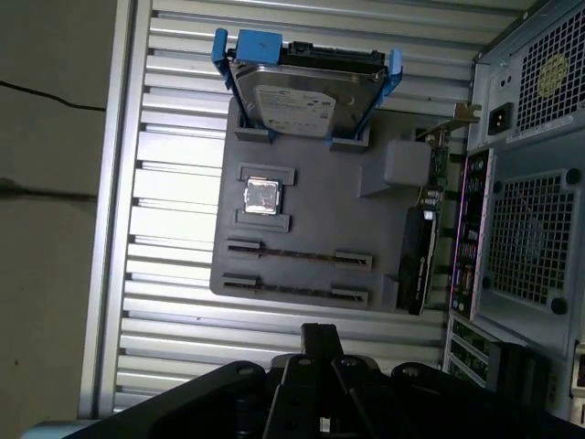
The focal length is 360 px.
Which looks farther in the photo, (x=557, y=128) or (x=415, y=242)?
(x=415, y=242)

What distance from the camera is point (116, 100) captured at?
1.227 feet

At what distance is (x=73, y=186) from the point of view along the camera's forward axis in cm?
119.8

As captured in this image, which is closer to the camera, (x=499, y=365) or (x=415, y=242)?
(x=499, y=365)

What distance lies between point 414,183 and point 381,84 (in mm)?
68

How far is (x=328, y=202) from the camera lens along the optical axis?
1.215 ft

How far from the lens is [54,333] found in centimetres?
120.0

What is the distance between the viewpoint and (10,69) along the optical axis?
1219 millimetres

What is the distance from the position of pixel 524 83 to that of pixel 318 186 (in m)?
0.201

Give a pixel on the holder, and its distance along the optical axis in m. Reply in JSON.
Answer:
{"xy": [312, 202], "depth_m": 0.370}

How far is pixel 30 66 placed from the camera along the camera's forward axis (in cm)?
121.6

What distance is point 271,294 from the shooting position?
0.371m

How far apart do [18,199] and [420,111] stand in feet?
4.363

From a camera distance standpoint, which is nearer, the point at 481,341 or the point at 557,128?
the point at 557,128

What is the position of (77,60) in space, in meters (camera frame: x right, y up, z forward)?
(-0.729, 0.549, 1.207)

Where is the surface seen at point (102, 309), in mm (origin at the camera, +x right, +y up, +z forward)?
(-202, -91, 380)

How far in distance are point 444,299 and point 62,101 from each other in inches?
52.22

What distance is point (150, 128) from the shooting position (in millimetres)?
378
